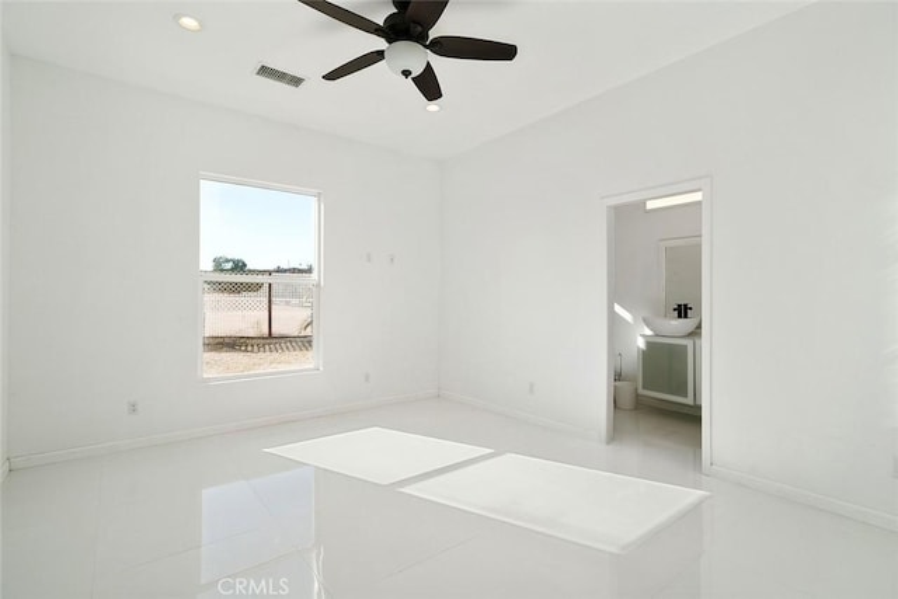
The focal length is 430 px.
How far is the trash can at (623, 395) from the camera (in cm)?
496.9
